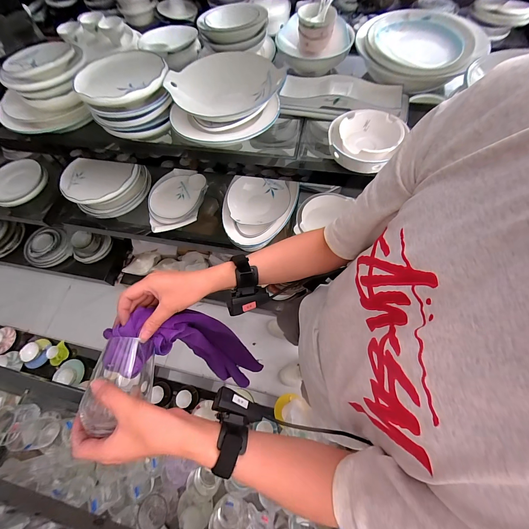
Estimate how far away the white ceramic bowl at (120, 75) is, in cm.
66.8
